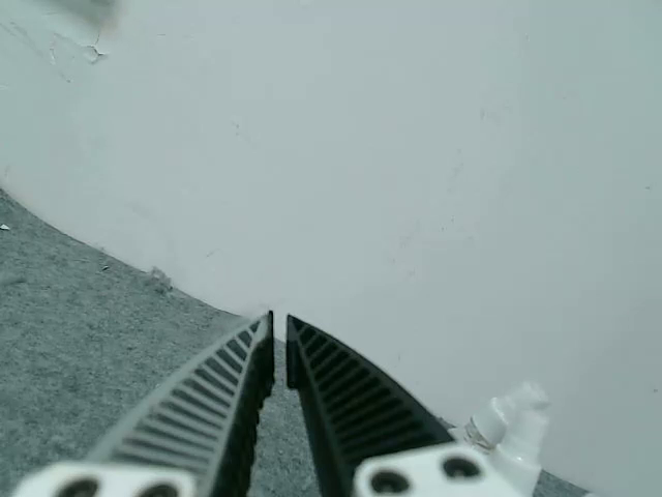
Operator: is the camera less than 700 mm away from the spot at (411,91)
Reply YES or NO.
Robot: YES
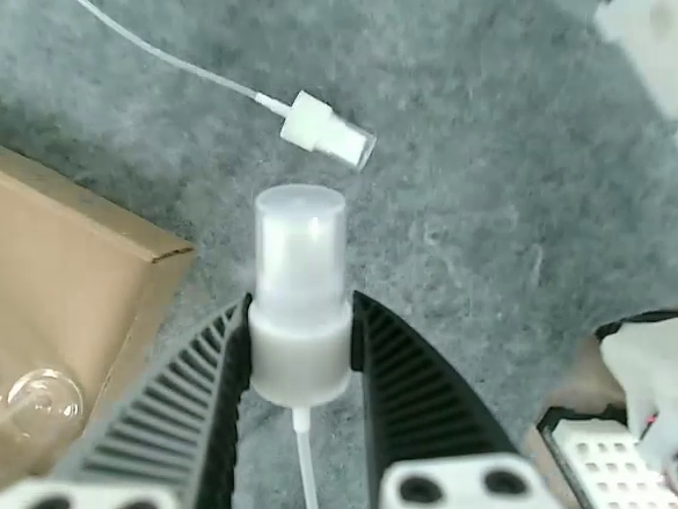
Operator: is the camera less than 400 mm away from the spot at (221,94)
Reply YES or NO.
Robot: YES
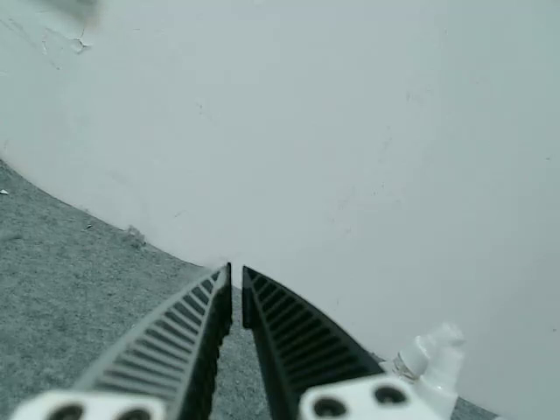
Operator: is the camera less than 300 mm away from the spot at (306,226)
Reply YES or NO.
Robot: NO
